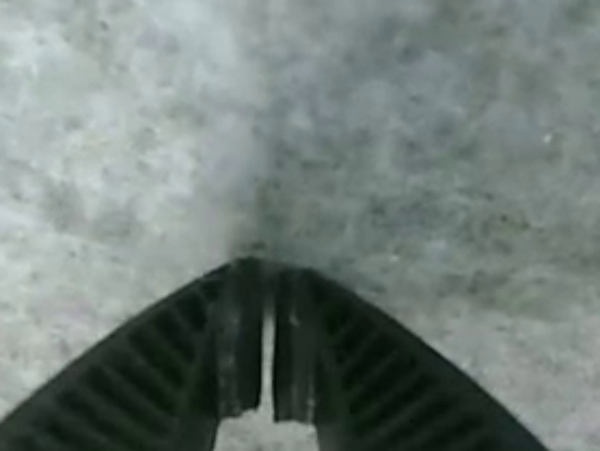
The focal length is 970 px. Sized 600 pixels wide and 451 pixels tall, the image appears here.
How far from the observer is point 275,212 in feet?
0.38

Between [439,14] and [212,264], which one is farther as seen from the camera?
[212,264]

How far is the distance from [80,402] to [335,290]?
3.2cm

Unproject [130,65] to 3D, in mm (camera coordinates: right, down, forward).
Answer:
(-18, -17, 105)

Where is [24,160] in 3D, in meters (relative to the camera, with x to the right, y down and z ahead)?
(-0.032, -0.008, 0.114)

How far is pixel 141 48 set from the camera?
10.4 centimetres

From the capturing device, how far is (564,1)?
0.313ft

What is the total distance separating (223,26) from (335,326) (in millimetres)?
36

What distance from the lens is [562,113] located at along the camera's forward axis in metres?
0.10

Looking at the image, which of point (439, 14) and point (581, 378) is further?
point (581, 378)

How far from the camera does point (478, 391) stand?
0.336ft

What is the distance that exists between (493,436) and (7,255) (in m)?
0.06

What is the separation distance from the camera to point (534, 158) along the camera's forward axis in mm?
107

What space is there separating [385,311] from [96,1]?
51 millimetres

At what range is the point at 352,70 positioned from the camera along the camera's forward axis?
0.10 metres

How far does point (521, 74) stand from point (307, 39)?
2.3 centimetres

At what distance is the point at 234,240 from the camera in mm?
117

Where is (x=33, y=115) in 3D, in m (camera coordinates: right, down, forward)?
(-0.030, -0.012, 0.110)

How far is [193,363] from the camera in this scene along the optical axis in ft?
0.35

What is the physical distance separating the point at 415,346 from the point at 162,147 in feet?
0.12
